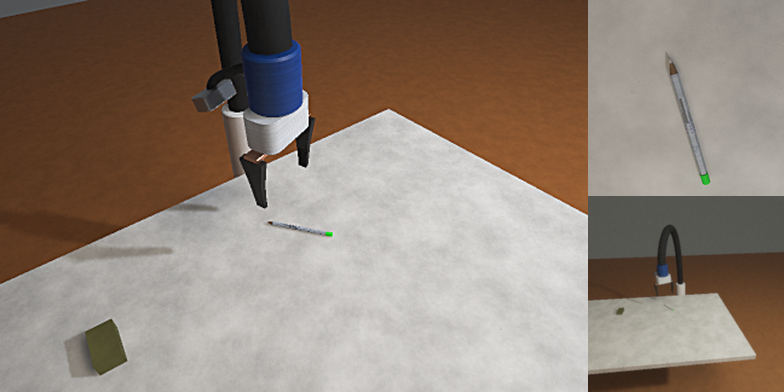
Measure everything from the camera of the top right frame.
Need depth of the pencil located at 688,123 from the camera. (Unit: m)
0.248 m

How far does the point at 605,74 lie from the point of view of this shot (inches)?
9.2 in

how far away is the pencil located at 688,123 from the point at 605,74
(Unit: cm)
7.9 cm

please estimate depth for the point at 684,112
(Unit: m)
0.244 m

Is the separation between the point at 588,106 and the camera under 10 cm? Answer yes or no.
No

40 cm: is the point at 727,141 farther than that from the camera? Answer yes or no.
No

